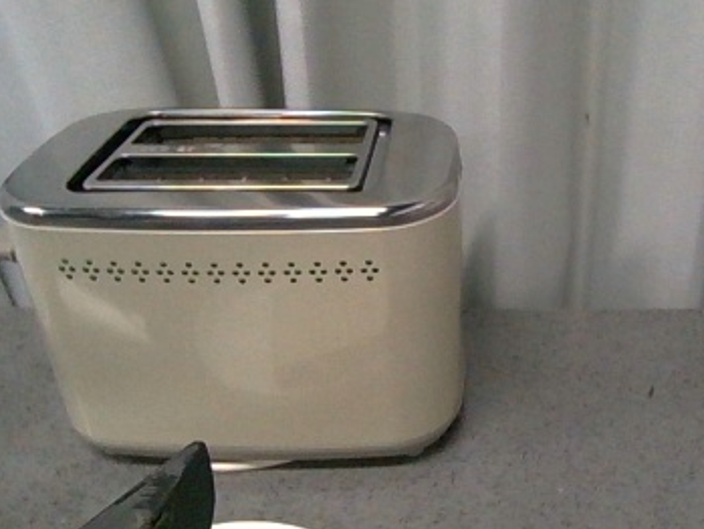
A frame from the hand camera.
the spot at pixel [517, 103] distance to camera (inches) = 23
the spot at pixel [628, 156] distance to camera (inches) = 24
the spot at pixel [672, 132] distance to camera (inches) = 23
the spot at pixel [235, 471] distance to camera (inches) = 20
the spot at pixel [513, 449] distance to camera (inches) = 20
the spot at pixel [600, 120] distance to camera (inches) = 24
